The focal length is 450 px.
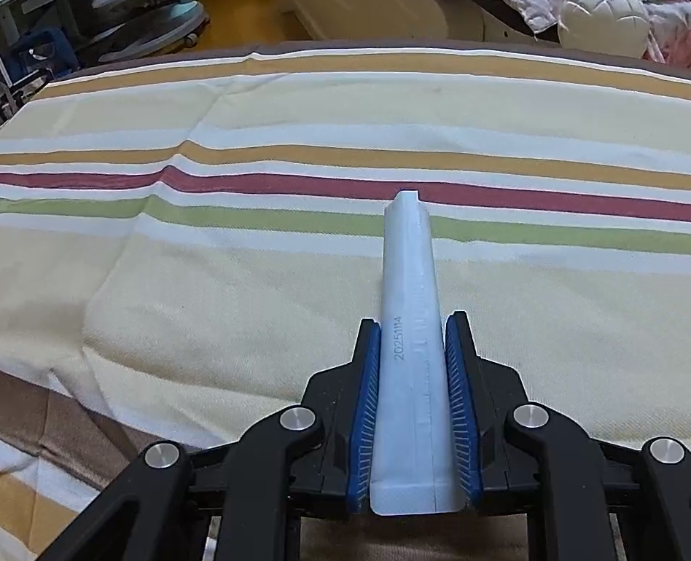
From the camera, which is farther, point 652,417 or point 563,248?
point 563,248

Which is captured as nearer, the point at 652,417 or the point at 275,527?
the point at 275,527

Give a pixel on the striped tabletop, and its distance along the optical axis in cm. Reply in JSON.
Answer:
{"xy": [186, 285], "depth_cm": 16.6}

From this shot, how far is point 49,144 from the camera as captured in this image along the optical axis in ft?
0.818

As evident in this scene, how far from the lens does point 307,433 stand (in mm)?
77

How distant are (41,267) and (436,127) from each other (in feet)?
0.678

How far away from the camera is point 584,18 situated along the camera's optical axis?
0.305 metres

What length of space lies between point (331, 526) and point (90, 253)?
0.505ft

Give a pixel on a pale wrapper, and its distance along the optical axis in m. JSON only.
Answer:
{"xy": [410, 315], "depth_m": 0.119}

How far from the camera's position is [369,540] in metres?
0.108

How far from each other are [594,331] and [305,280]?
4.02 inches

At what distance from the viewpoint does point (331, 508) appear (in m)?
0.068

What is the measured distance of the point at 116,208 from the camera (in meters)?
0.197

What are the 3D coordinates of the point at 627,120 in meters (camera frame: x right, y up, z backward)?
(0.149, 0.083, -0.192)

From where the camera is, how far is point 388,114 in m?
0.213

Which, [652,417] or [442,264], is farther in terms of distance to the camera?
[442,264]

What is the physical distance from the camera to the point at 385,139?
202mm

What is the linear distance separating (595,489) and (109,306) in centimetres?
17.1

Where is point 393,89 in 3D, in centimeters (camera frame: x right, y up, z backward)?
(2.4, 10.4, -22.7)
